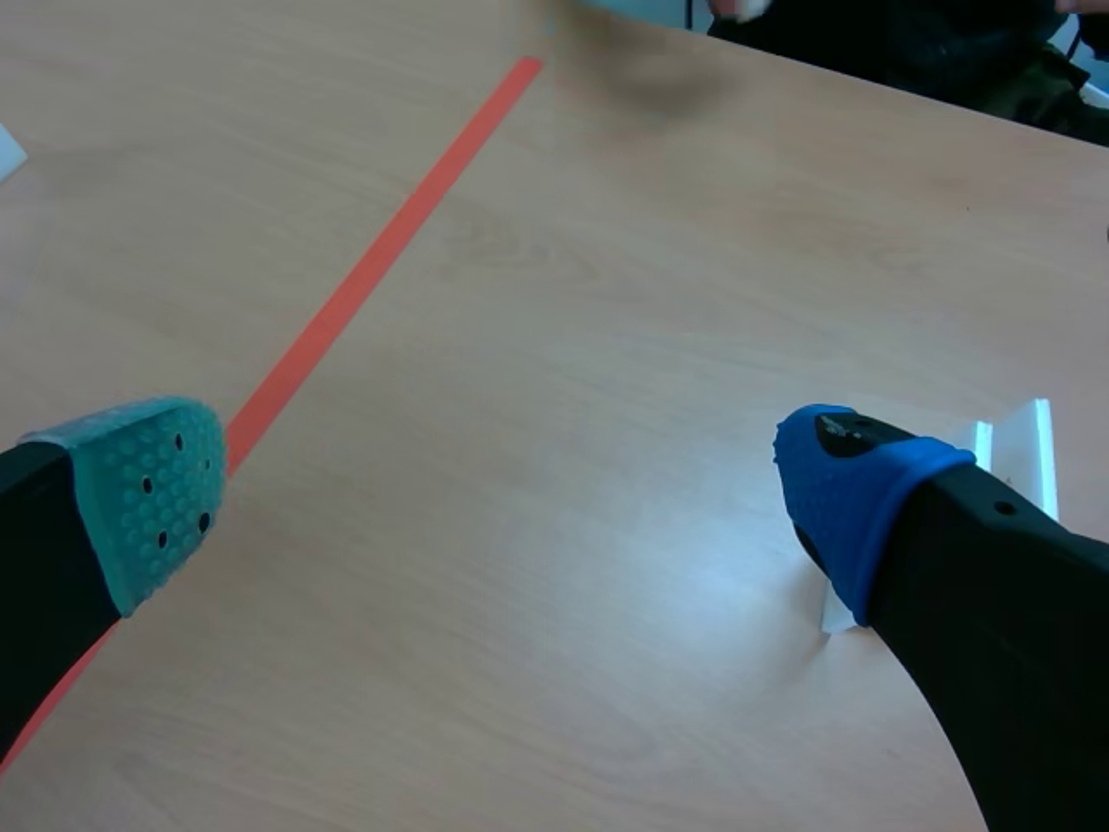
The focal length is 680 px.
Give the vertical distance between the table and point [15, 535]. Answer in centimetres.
25.4 centimeters
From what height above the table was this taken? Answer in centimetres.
33.3 centimeters
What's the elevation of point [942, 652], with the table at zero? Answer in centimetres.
25.0 centimeters
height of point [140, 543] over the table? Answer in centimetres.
23.6 centimeters
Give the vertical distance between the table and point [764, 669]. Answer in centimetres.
0.0 centimeters
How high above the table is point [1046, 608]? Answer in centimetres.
26.9 centimeters
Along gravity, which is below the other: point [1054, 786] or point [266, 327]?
Point [266, 327]
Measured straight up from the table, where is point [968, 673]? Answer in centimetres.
25.4 centimeters
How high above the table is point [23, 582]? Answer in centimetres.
24.9 centimeters
